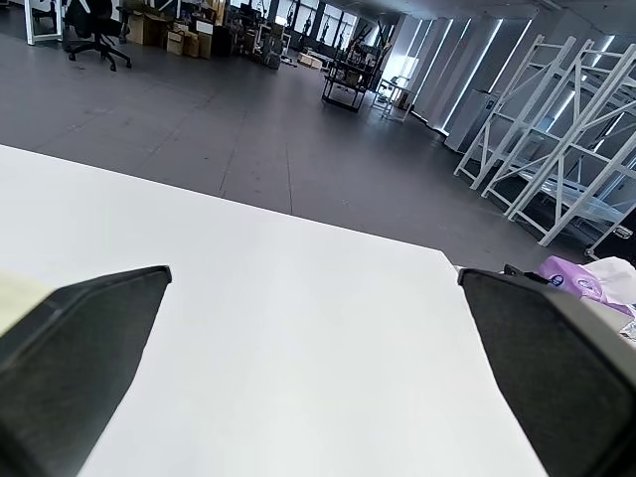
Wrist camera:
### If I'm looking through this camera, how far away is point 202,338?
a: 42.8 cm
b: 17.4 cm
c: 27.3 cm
c

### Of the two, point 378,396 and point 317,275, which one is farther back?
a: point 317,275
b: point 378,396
a

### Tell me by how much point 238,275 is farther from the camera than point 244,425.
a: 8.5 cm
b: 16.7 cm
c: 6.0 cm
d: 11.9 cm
d

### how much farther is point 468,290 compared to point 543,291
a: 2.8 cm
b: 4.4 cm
a

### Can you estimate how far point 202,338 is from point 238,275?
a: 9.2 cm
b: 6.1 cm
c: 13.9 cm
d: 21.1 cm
a

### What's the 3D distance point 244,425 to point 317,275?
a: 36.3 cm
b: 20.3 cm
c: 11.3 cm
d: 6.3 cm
b

